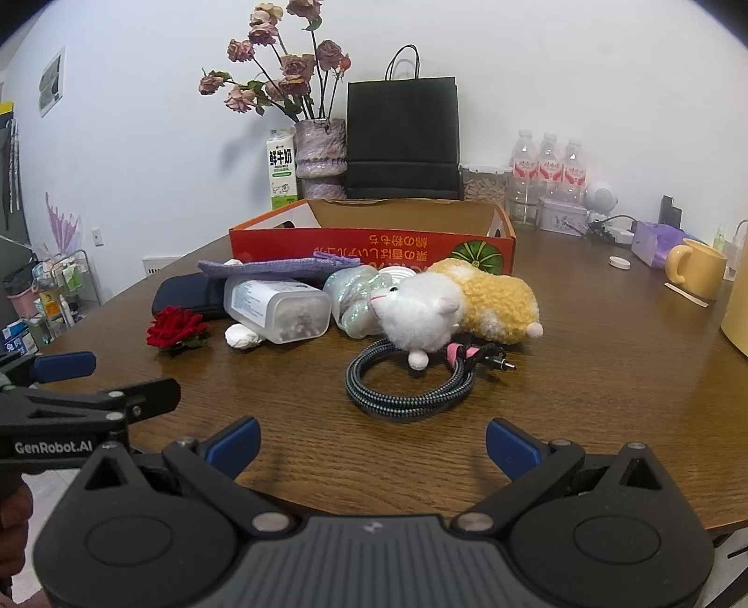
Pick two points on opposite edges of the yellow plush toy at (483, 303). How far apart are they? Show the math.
Actual size: about 5.0 cm
Edges: (474, 334), (493, 275)
Size in pixels = sqrt((493 - 474)^2 + (334 - 275)^2) = 62 px
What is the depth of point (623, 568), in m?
0.04
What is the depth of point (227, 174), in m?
0.96
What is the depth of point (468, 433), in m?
0.20
